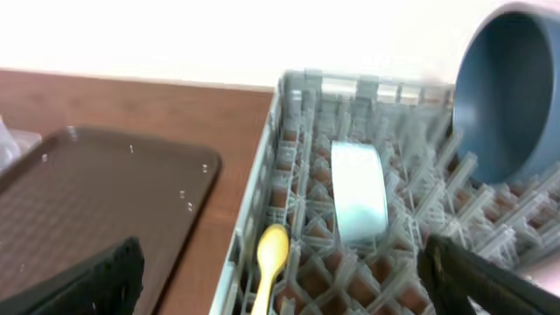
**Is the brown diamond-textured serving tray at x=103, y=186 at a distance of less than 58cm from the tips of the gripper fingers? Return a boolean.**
True

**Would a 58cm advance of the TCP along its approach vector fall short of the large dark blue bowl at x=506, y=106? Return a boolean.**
False

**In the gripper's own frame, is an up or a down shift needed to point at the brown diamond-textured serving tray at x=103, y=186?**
Down

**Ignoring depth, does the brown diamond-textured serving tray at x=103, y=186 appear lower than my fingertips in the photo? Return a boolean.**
False

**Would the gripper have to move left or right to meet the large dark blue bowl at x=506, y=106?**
Right

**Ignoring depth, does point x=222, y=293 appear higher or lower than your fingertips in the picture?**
Lower

